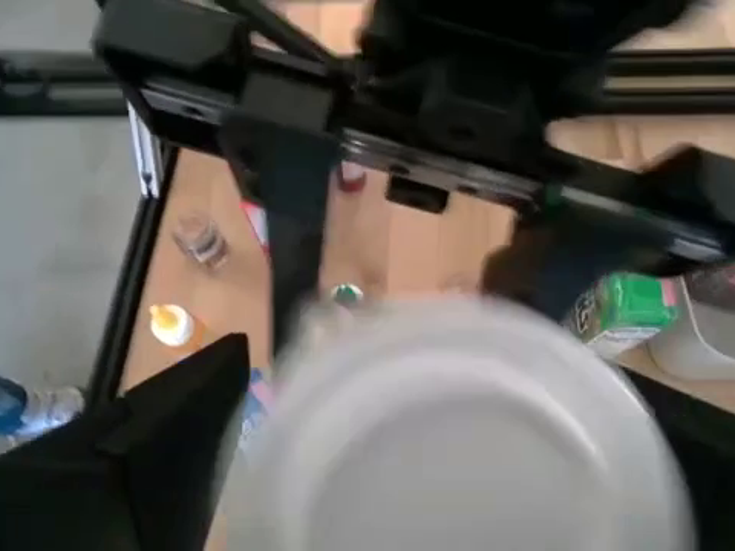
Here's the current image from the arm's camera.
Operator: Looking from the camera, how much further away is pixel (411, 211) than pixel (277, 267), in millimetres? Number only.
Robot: 373
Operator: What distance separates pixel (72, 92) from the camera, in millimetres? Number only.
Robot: 575
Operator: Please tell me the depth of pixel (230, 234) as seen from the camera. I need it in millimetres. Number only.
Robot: 498
